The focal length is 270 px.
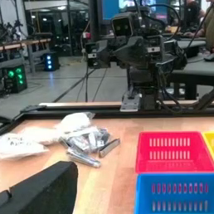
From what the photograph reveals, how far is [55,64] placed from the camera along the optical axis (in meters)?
5.053

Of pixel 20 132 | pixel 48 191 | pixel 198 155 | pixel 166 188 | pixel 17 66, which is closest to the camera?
pixel 48 191

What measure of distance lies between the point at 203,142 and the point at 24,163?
1.185ft

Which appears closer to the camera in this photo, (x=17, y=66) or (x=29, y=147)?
(x=29, y=147)

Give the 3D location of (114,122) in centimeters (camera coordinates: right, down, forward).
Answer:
(2.2, 4.4, 76.9)

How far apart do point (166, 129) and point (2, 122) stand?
1.462ft

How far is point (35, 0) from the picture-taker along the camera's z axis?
514.7cm

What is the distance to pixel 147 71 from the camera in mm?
710

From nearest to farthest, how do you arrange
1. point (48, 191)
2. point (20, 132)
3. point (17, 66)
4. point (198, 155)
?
point (48, 191) → point (198, 155) → point (20, 132) → point (17, 66)

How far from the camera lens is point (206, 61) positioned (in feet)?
4.350

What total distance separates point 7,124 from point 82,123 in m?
0.212

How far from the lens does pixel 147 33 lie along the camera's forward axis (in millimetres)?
634

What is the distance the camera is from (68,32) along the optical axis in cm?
509.5

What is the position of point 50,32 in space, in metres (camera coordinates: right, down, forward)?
(-1.027, -1.361, 5.145)

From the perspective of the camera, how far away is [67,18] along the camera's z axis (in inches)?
198.46

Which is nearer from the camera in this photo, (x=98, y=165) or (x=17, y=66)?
(x=98, y=165)

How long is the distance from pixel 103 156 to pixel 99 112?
25.4 cm

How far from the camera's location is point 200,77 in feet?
3.844

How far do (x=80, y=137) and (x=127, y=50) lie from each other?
0.219m

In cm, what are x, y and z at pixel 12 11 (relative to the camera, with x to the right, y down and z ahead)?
(-165.8, -170.2, 505.8)

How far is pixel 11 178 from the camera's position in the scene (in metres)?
0.511

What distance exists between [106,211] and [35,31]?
204.95 inches
